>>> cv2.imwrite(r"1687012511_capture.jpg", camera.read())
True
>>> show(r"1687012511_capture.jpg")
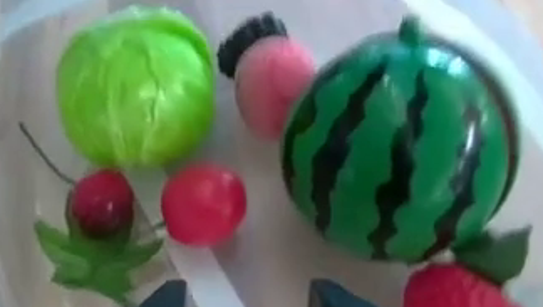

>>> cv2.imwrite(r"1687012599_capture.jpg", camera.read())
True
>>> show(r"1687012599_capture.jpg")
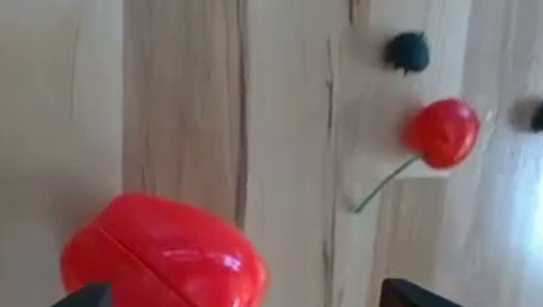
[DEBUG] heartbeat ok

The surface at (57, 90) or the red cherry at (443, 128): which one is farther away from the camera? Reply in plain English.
In this photo, of the surface at (57, 90) and the red cherry at (443, 128), the more distant one is the red cherry at (443, 128).
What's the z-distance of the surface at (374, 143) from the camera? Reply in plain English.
The camera depth at the surface at (374, 143) is 214 mm.
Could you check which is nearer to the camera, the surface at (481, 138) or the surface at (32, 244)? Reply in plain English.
Of the two, the surface at (481, 138) and the surface at (32, 244), the one nearest the camera is the surface at (32, 244).
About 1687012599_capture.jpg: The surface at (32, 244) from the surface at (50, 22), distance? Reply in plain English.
The distance from the surface at (32, 244) to the surface at (50, 22) is 69 mm.
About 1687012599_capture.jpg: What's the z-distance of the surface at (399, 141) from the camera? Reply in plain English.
The surface at (399, 141) has a depth from the camera of 218 mm.
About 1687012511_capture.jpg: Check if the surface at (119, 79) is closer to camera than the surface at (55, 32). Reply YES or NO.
YES.
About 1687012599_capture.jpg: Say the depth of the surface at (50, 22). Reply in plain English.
The camera is separated from the surface at (50, 22) by 159 mm.
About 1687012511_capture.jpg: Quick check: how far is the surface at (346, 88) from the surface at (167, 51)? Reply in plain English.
The segment joining the surface at (346, 88) and the surface at (167, 51) has a length of 52 mm.
